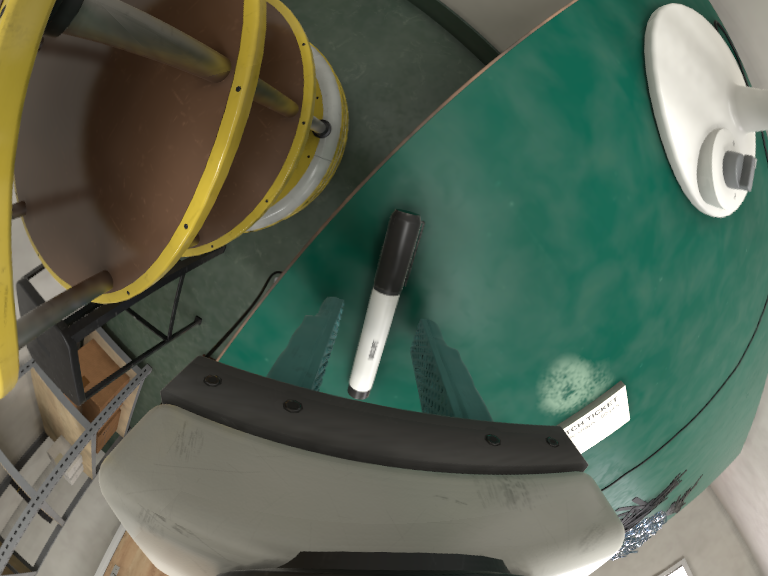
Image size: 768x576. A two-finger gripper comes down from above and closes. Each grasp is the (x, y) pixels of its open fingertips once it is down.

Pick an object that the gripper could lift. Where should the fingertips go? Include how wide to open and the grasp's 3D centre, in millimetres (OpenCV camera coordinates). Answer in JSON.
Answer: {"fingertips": [[350, 304], [408, 318]], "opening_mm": 39, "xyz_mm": [-3, 16, 196]}

